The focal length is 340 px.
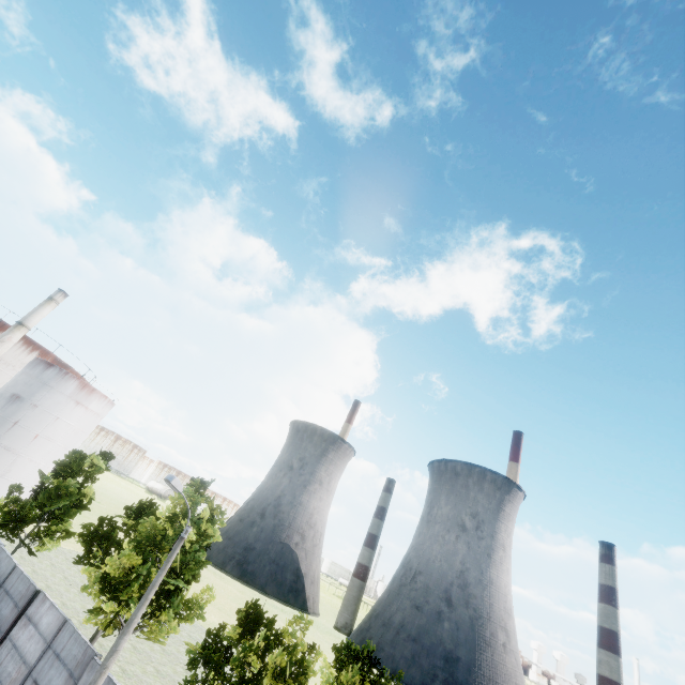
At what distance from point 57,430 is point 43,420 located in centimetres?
232

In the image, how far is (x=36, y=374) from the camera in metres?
48.7

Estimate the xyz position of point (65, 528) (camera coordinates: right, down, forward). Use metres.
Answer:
(-18.91, 12.69, 23.41)

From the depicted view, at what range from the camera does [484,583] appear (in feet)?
232

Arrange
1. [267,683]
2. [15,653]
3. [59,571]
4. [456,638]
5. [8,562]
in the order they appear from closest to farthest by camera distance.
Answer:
[267,683]
[15,653]
[8,562]
[59,571]
[456,638]

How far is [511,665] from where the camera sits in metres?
63.4

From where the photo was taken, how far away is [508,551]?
77938mm

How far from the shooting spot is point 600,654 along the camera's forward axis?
64938mm

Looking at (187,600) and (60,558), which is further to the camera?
(60,558)

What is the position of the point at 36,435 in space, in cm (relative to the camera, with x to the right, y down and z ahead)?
(-4140, 1254, 4641)

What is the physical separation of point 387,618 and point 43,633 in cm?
7309

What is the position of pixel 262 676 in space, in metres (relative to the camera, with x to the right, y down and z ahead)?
(-3.03, 12.71, 13.02)

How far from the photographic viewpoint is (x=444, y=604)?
6762cm

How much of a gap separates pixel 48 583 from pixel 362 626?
219ft

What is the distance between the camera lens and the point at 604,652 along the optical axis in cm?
6475

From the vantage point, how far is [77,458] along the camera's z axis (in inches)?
997

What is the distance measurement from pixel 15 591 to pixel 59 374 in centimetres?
4139

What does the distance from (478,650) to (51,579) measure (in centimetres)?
6940

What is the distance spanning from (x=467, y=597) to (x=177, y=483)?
7751cm

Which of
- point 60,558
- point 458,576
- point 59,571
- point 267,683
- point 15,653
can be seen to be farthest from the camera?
point 458,576

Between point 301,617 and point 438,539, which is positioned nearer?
point 301,617

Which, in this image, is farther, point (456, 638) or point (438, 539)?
point (438, 539)

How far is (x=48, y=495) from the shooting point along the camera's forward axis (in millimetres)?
23328
